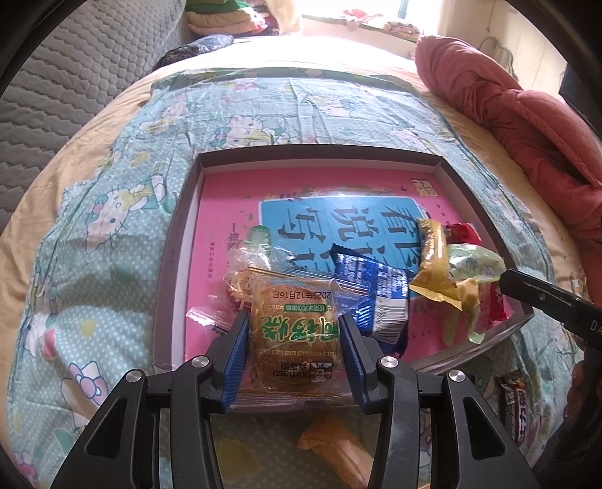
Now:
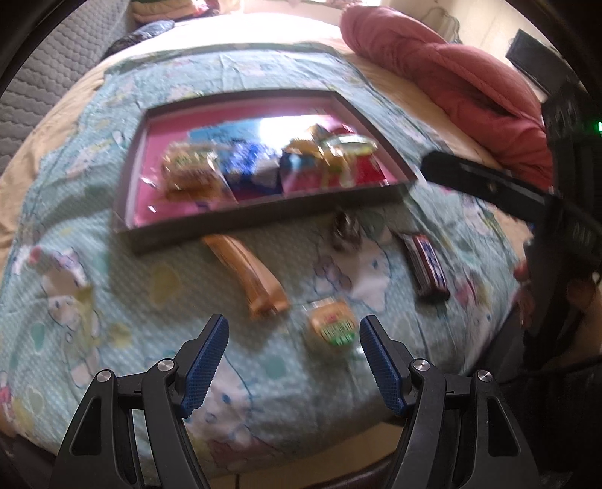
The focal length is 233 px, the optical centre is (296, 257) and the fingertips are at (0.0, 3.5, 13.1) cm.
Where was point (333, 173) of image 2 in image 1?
[461, 317]
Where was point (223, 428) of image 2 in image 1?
out of view
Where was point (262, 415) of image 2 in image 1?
out of view
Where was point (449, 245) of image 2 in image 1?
[538, 383]
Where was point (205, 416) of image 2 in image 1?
out of view
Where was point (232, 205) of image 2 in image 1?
[346, 404]
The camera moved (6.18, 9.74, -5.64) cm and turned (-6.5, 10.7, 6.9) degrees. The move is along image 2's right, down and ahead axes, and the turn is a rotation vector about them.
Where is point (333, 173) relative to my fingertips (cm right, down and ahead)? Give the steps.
In image 1: (461, 317)
Lens distortion: too large to triangulate
Depth by eye ≈ 21.4 cm
Right of the camera ≈ 3.7 cm
Down from the camera ≈ -8.2 cm
From the fingertips = (right, down, depth) - fingertips = (3.7, -8.2, 21.4) - (0.0, 3.5, 13.1) = (3.7, -11.7, 8.3) cm
Between the fingers? no
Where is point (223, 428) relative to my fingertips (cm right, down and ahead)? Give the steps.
In image 1: out of view, so can't triangulate
Depth by eye ≈ 11.9 cm
Right of the camera ≈ -4.9 cm
Down from the camera ≈ 11.4 cm
From the fingertips = (right, down, depth) - fingertips = (-4.9, 11.4, 11.9) - (0.0, 3.5, 13.1) = (-4.9, 7.9, -1.2) cm
Between the fingers? no
